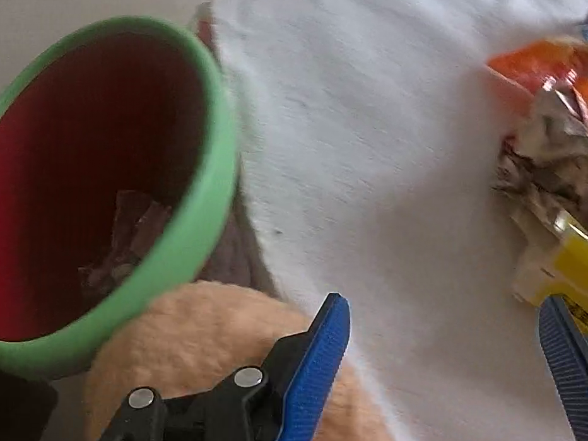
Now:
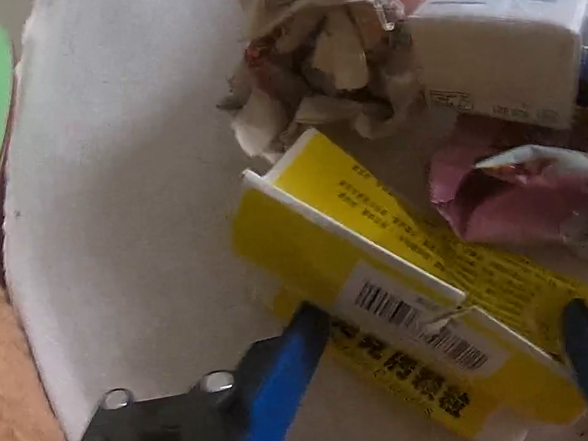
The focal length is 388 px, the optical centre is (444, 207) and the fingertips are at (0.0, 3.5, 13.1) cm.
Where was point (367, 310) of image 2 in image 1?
out of view
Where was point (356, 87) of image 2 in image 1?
[581, 193]
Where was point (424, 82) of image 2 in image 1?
out of view
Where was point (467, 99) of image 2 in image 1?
out of view
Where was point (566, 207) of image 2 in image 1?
out of view
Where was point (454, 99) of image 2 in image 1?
out of view
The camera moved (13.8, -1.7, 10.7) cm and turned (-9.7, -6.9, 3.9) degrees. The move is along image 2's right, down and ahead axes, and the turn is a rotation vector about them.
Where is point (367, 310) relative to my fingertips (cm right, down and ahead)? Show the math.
In image 1: out of view, so can't triangulate
Depth by eye: about 9.4 cm
Right of the camera: about -2.0 cm
Down from the camera: about 2.6 cm
Offset = (right, down, depth) - fingertips = (-2.0, 2.6, 9.4) - (0.0, 3.5, 13.1) = (-2.0, -0.9, -3.7) cm
If I closed now, would that point be between the fingertips? maybe
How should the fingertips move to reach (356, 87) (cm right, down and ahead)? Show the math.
In image 1: (581, 193)
Lens distortion: small
With the camera's turn undone = (581, 193) rotated by (9.7, 6.9, -3.9) degrees = (637, 112)
Parallax in x = 637 - 356 = 281 px
Pixels from centre = 637 - 444 = 193 px
Depth = (focal length * move right - pixels from centre * move ahead) / parallax = (388 * 13.8 - 193 * 10.7) / 281 = (5354.4 - 2065.1) / 281 = 3289.3 / 281 = 11.7 cm
Right of the camera: about -2.8 cm
Down from the camera: about -3.8 cm
Offset = (right, down, depth) - fingertips = (-2.8, -3.8, 11.7) - (0.0, 3.5, 13.1) = (-2.8, -7.3, -1.4) cm
If I closed now, would that point be between the fingertips? no
